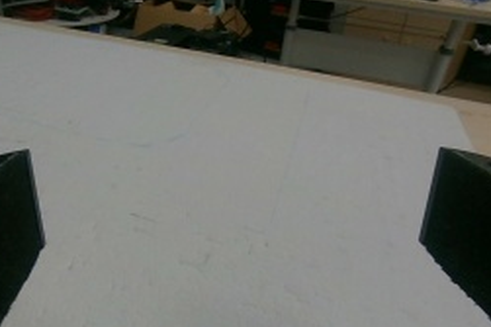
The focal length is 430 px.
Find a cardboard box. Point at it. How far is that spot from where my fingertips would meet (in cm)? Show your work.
Where the fingertips would meet: at (230, 216), depth ≈ 11.2 cm
Cardboard box: at (161, 10), depth ≈ 246.0 cm
Ahead = object depth - fingertip depth = 246.0 - 11.2 = 234.8 cm
Right of the fingertips ≈ -21.6 cm
Down from the fingertips ≈ -105.2 cm
Straight-line distance = sqrt(ahead^2 + right^2 + down^2) = sqrt(234.8^2 + (-21.6)^2 + (-105.2)^2) = 258.2 cm
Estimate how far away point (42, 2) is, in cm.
239.9
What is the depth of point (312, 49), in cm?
175.9
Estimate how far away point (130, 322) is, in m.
0.157
